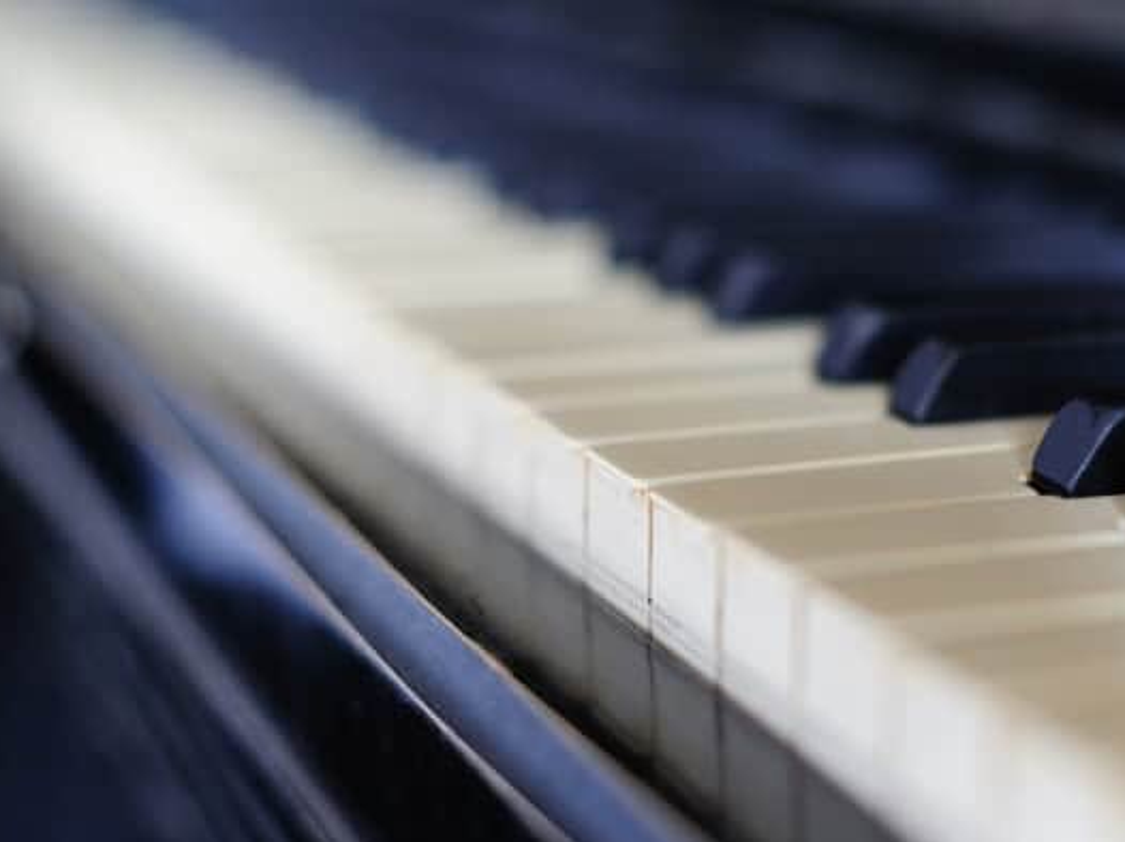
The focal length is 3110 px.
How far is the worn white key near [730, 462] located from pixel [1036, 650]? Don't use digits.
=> eight centimetres
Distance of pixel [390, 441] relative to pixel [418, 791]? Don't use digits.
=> ten centimetres
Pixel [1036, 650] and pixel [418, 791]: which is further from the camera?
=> pixel [418, 791]
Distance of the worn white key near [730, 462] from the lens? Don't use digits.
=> thirty-eight centimetres
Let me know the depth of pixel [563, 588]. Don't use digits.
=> thirty-eight centimetres
